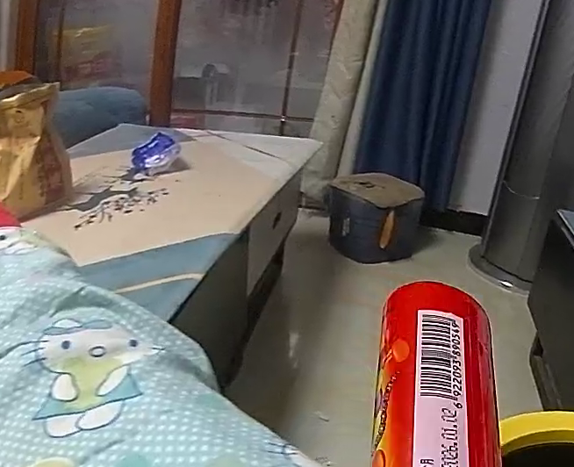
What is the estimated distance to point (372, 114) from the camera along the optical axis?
1.994 meters

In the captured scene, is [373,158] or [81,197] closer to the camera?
[81,197]

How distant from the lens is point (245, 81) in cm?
242.8

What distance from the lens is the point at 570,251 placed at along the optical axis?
1068mm

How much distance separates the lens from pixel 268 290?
5.026ft

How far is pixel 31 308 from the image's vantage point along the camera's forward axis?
1.217 feet

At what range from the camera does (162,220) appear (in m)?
0.982

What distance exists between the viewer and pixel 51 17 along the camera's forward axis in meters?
2.457

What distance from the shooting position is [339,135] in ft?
6.696

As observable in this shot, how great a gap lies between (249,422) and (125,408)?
0.254 ft

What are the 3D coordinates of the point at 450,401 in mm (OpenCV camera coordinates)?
(35, 37, 110)

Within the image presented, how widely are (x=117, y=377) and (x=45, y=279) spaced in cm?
13.8

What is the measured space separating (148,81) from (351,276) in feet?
4.763

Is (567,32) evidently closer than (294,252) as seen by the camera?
Yes

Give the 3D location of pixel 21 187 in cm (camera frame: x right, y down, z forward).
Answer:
(-51.7, -11.5, 95.4)

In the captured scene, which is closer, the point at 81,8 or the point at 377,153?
the point at 377,153

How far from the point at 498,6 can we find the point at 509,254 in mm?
978

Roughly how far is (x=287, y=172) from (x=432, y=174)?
92.9 centimetres

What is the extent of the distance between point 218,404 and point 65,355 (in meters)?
0.109

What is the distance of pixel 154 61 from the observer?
2.363 meters

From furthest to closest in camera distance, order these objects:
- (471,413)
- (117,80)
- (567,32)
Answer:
(117,80)
(567,32)
(471,413)

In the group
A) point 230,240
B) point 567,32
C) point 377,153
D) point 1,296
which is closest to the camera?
point 1,296

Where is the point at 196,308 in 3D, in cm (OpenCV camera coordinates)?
(-13.6, 10.5, 79.1)
